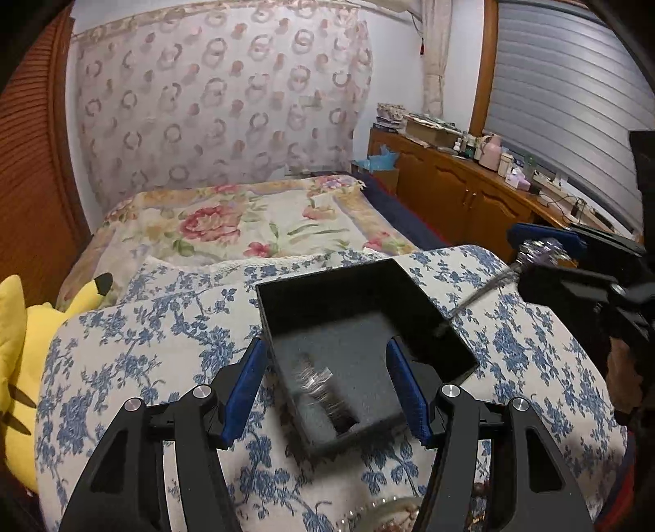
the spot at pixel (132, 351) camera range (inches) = 7.2
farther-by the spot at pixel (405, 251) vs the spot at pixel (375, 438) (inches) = 27.0
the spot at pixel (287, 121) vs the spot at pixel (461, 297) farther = spot at pixel (287, 121)
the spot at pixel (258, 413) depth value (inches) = 6.5
